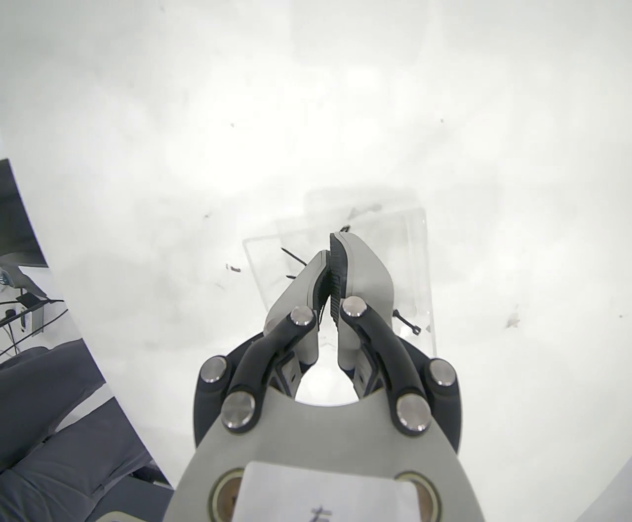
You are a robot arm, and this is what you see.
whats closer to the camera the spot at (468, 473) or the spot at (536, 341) the spot at (536, 341)
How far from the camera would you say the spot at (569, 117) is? It's 11.4 cm away.
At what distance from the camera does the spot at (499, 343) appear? I'd estimate 16.4 cm.
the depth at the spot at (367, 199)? Depth: 14.3 cm.
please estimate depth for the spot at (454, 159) Depth: 13.0 cm.
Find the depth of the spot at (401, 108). Depth: 12.5 cm.
